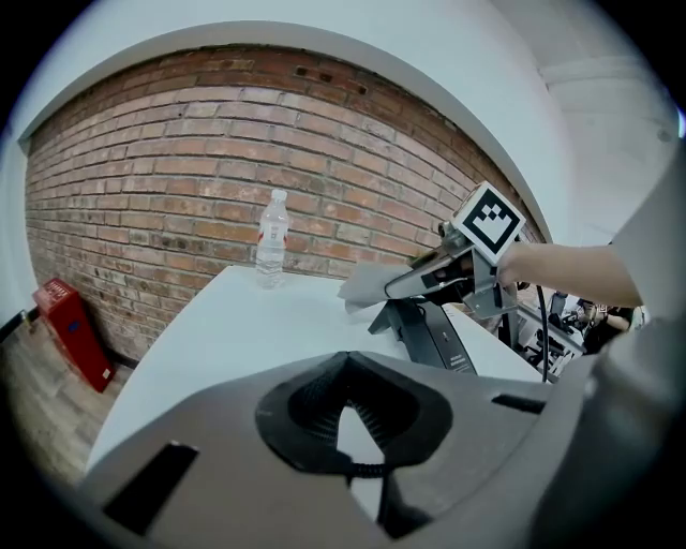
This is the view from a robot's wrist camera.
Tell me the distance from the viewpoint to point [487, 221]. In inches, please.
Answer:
5.2 in.
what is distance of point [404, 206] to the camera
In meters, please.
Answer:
0.519 m.
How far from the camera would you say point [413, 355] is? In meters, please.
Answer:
0.199 m.
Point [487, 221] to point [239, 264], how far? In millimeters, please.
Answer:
568 mm.
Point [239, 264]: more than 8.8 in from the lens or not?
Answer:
Yes.
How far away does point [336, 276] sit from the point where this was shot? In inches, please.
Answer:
21.5 in.
